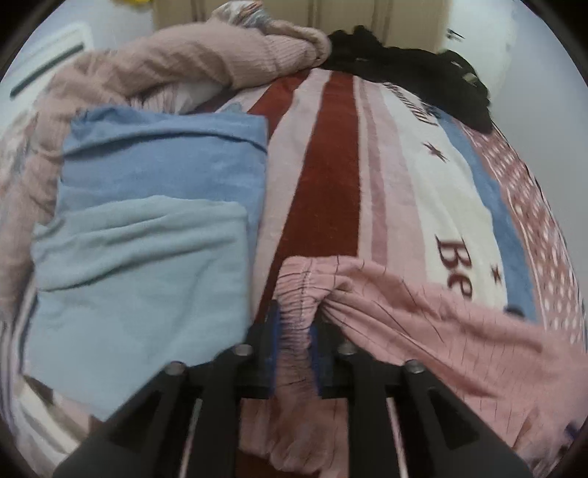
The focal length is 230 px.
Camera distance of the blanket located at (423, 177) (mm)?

260 millimetres

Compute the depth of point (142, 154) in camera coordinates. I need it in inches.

6.7 inches

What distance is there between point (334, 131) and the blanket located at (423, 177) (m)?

0.149 metres

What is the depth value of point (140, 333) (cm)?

12.8 centimetres

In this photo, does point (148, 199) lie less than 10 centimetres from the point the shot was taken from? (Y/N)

N

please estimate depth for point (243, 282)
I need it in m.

0.156 metres

